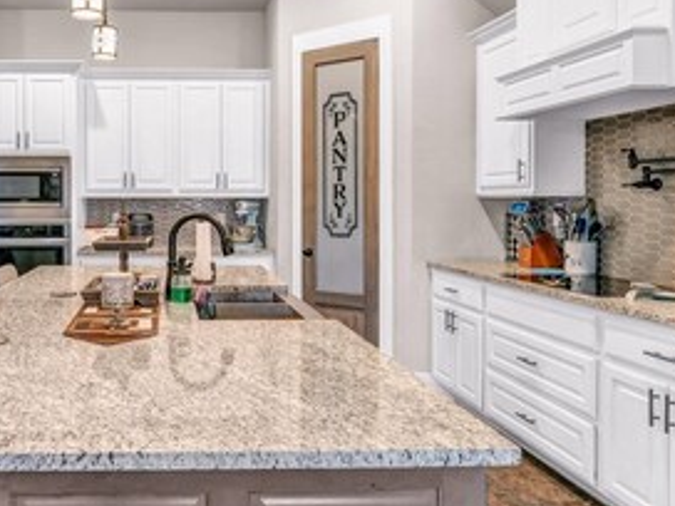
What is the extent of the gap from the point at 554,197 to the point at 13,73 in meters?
3.77

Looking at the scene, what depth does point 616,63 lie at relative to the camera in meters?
2.88

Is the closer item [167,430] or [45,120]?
[167,430]

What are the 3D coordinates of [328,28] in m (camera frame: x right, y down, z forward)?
(-0.08, -1.57, 4.79)

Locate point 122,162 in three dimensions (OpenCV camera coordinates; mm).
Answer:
(-1687, -712, 5116)

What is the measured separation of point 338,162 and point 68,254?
6.93 ft

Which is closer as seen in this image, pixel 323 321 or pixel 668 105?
pixel 323 321

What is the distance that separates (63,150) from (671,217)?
377 centimetres

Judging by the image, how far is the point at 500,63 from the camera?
13.7ft

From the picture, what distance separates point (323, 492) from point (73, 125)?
4.41 m

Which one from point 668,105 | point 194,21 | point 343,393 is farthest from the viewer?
point 194,21

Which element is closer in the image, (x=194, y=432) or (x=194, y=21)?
(x=194, y=432)

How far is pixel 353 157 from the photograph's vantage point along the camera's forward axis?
4.72 metres

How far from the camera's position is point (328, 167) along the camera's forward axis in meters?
4.82

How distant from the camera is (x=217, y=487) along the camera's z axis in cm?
106

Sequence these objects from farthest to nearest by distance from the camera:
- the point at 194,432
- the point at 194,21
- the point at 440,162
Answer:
the point at 194,21
the point at 440,162
the point at 194,432

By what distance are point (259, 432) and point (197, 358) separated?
527mm

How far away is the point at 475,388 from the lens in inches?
159

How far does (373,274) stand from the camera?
4683 millimetres

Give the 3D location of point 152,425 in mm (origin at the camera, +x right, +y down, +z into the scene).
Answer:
(-299, 278, 1076)

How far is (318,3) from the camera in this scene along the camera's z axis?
483cm

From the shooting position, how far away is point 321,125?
4842 millimetres

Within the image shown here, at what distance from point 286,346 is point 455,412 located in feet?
1.92
